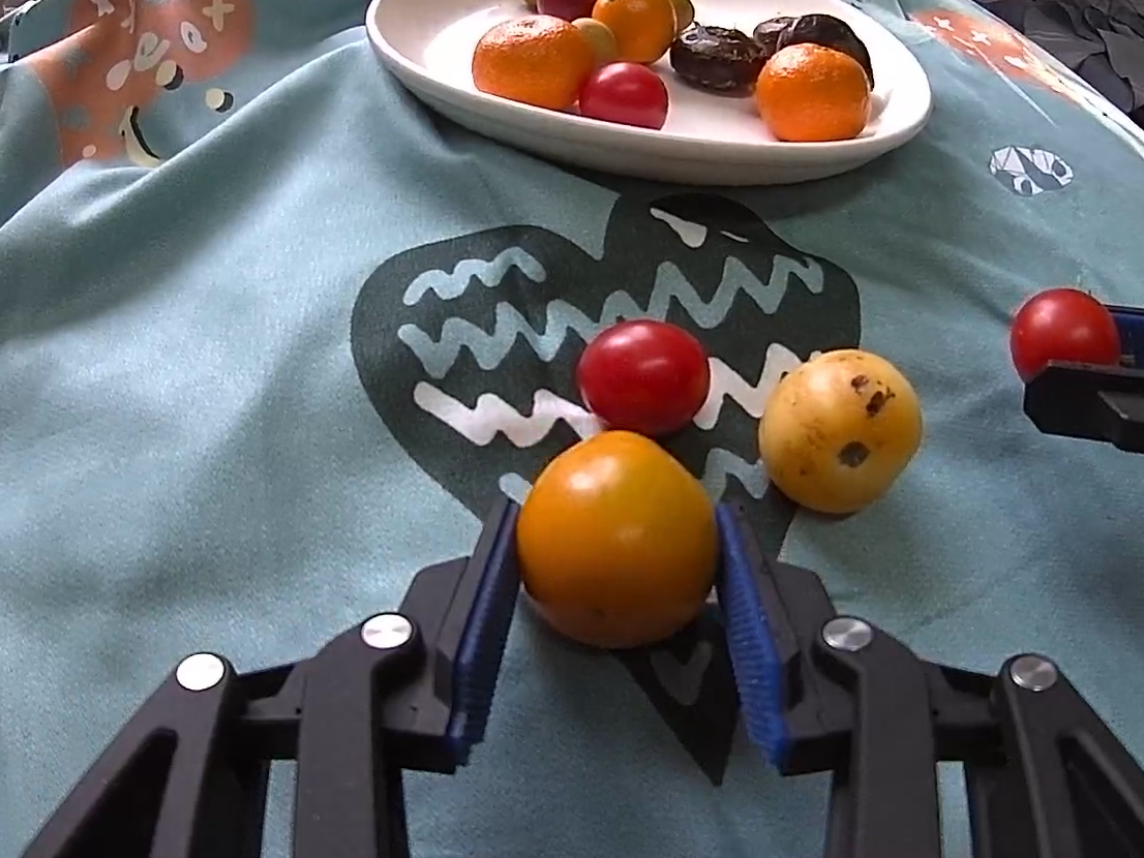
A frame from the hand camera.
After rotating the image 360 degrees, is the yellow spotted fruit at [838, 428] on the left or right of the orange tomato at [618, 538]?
Right.
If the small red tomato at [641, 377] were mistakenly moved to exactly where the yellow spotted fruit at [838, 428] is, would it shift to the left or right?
Right.
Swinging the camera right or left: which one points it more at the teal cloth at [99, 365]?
Left.
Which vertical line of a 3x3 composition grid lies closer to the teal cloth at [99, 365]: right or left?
Left.
